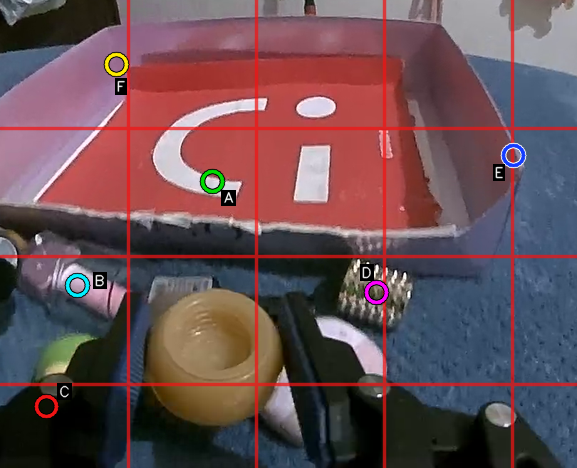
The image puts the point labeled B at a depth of 0.197 metres.
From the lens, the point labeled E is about 0.175 metres away.
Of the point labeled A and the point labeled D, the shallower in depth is the point labeled D.
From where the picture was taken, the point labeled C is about 0.064 metres away.
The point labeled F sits 0.385 metres from the camera.
